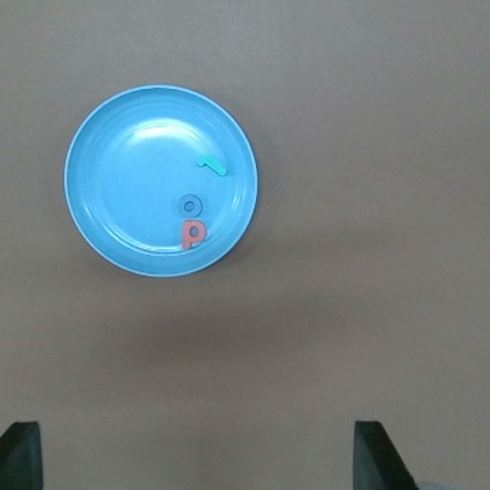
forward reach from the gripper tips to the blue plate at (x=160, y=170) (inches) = 16.0
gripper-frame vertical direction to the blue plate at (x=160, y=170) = up
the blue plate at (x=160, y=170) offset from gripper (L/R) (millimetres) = left 66
